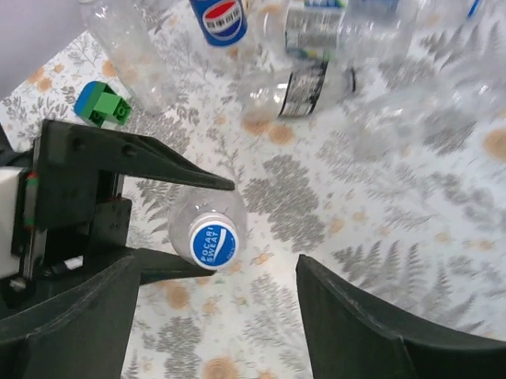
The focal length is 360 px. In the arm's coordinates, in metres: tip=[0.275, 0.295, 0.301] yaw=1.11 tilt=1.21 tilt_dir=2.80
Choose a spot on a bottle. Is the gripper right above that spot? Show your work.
Bottle: at (207, 220)
Spot straight below the gripper: (296, 311)
Offset right in the picture: about -0.021 m
Offset up in the picture: about 0.036 m
Picture right, in the arm's axes = (cos(yaw), sin(yaw)) = (cos(1.11), sin(1.11)) = (0.445, 0.896)
Picture up, in the arm's axes = (-sin(yaw), cos(yaw)) = (-0.896, 0.445)
Move = offset right * picture right + offset up * picture up = -0.021 * (0.445, 0.896) + 0.036 * (-0.896, 0.445) = (-0.042, -0.003) m
Target = tip + move = (0.275, 0.295) + (-0.042, -0.003) = (0.233, 0.292) m
Distance to move = sqrt((-0.042)^2 + (-0.003)^2) = 0.042 m
Lined up (within 0.02 m)? 0.042 >= 0.02, so no
